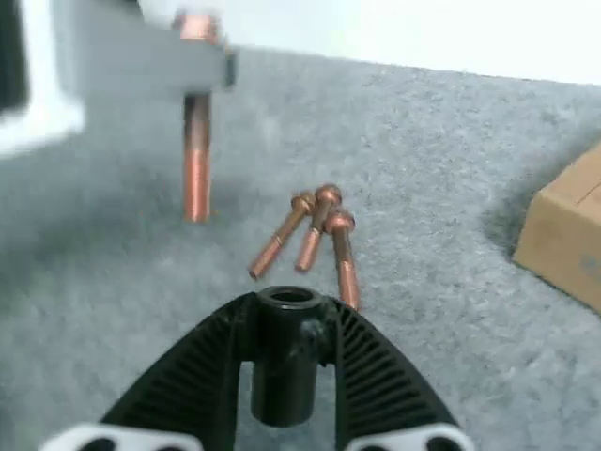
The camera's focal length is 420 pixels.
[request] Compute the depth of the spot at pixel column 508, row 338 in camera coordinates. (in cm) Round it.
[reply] ~22 centimetres
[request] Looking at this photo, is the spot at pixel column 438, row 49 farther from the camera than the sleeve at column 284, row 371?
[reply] yes
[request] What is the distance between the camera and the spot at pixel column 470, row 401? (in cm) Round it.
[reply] ~20 centimetres
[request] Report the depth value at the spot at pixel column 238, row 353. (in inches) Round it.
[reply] ~4 inches
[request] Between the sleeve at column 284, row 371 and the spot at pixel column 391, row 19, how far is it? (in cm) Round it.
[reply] ~45 centimetres
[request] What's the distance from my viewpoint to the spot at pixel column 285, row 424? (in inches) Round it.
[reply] ~5 inches
